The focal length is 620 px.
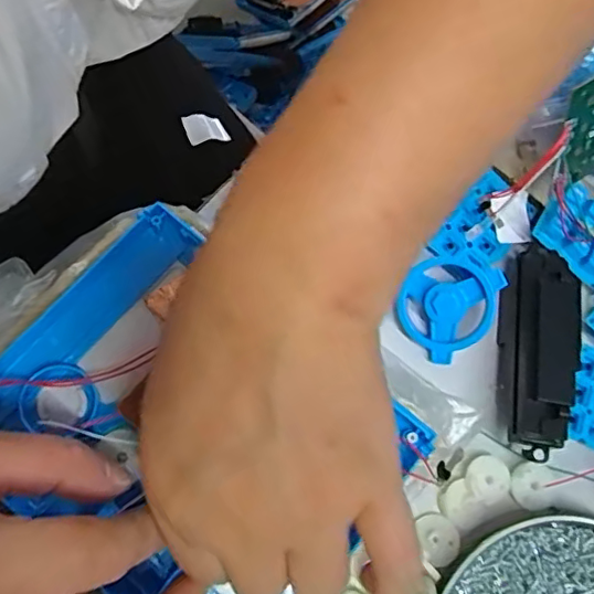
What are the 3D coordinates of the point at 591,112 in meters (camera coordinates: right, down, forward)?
(0.137, -0.086, 0.289)

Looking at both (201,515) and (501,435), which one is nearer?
(201,515)

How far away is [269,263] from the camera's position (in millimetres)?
178

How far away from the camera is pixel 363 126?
166mm

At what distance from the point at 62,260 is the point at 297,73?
2.730 ft

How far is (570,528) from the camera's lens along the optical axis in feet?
0.966

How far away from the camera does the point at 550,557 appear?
294 mm

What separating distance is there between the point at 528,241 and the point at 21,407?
26.6 centimetres

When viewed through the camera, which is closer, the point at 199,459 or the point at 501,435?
the point at 199,459

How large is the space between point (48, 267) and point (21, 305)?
0.020 m

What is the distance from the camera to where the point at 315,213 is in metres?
0.173

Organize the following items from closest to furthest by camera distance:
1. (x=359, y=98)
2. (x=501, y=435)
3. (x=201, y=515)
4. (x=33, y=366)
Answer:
(x=359, y=98) → (x=201, y=515) → (x=33, y=366) → (x=501, y=435)

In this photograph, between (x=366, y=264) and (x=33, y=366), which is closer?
(x=366, y=264)

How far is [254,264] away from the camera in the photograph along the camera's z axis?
0.589 feet

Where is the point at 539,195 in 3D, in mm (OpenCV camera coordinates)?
(134, -56, 343)

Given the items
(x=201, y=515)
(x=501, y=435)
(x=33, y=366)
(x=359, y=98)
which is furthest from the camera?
(x=501, y=435)

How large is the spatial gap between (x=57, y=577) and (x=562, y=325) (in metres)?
0.251

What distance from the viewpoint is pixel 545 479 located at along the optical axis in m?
0.311

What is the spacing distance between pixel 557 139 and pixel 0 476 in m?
0.277

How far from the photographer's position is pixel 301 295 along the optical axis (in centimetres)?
17.8

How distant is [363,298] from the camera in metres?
0.184

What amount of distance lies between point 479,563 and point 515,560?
0.69 inches

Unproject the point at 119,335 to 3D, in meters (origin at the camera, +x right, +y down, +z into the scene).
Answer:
(-0.079, 0.017, 0.277)
